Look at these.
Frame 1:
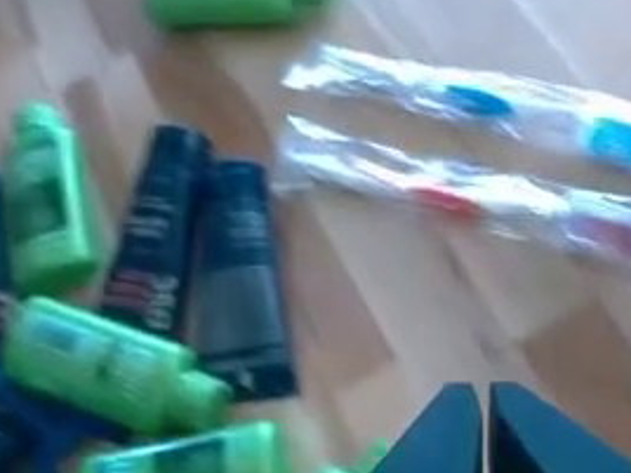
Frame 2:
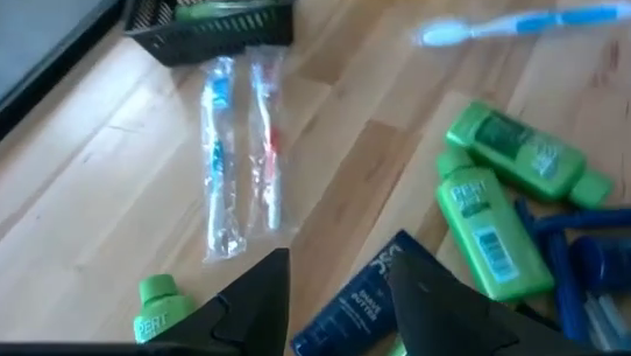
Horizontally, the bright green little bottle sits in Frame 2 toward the right.
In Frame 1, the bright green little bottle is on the left.
